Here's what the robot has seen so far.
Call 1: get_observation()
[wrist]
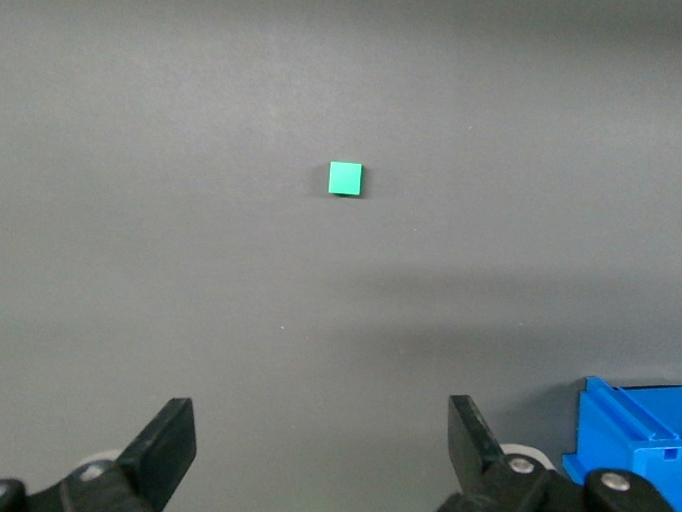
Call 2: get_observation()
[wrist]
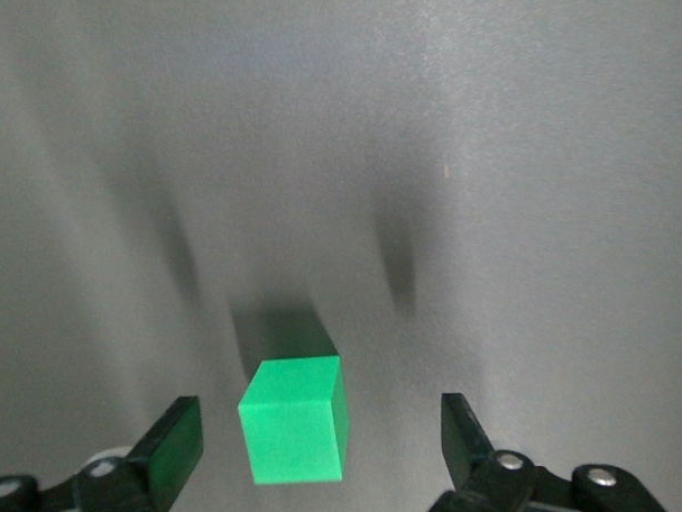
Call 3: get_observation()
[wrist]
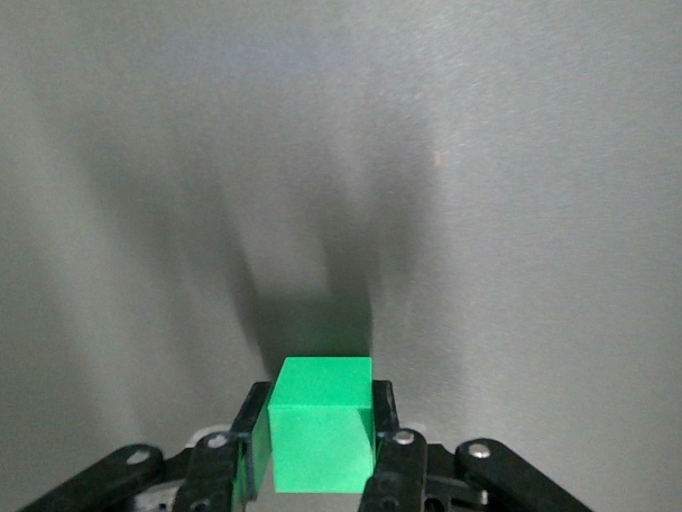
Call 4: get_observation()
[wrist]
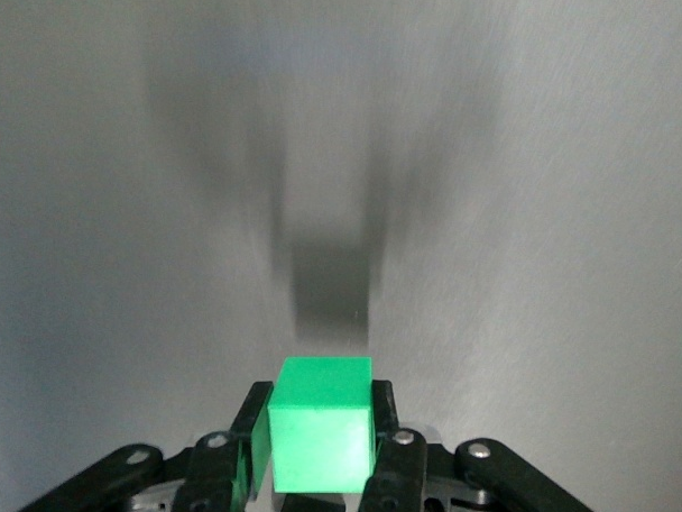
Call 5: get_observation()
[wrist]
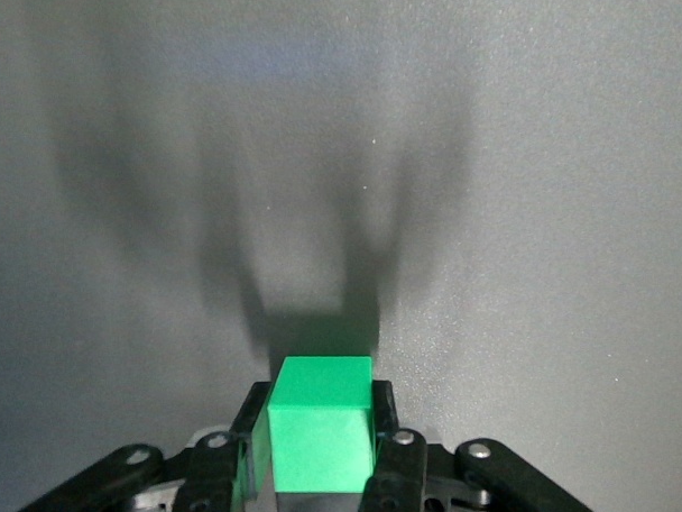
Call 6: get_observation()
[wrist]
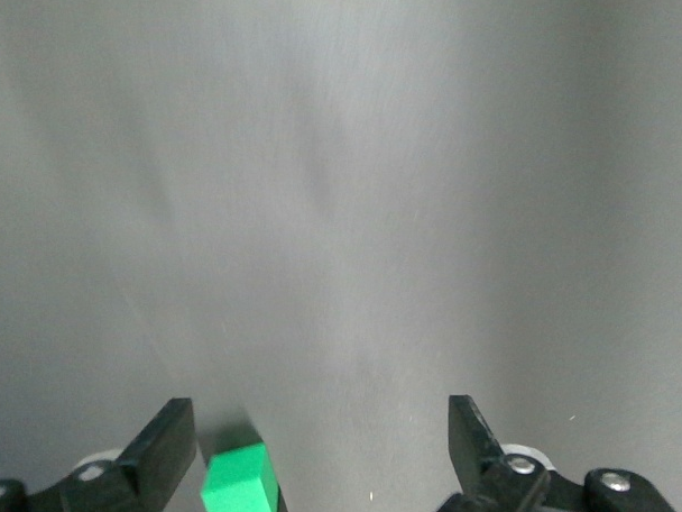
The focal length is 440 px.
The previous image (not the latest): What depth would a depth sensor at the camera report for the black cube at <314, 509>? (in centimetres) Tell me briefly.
19.6 cm from the camera.
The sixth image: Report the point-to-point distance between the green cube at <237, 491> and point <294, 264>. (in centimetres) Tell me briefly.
Looks like 13.8 cm.
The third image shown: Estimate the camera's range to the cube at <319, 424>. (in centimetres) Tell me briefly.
Depth: 14.3 cm.
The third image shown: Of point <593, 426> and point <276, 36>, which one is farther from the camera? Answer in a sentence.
I think point <593, 426>.
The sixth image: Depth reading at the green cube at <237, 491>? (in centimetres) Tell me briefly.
Depth: 25.4 cm.
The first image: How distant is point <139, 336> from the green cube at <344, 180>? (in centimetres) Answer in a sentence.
It's about 34.0 cm.
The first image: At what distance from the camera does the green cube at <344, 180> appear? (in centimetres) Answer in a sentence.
That's 49.9 cm.
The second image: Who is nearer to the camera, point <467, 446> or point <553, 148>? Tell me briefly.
Going with point <467, 446>.
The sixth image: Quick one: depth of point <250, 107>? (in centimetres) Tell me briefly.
24.9 cm from the camera.
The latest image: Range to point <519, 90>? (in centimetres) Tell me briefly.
25.9 cm.
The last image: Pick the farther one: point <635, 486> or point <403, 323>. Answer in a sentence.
It's point <403, 323>.
